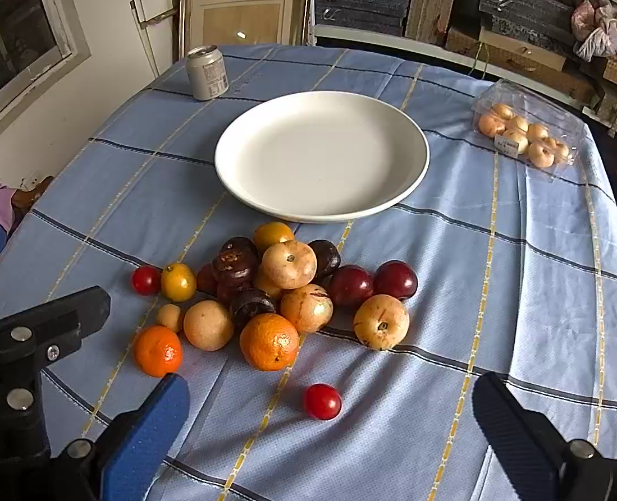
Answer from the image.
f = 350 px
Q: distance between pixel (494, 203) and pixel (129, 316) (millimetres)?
435 millimetres or so.
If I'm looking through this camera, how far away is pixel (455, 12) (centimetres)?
Close to 110 centimetres.
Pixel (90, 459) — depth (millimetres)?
The camera is 60 millimetres from pixel (90, 459).
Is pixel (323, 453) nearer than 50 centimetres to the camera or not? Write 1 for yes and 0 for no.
1
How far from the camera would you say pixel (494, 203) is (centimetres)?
Its depth is about 38 centimetres.
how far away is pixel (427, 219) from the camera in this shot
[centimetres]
Close to 36 centimetres.
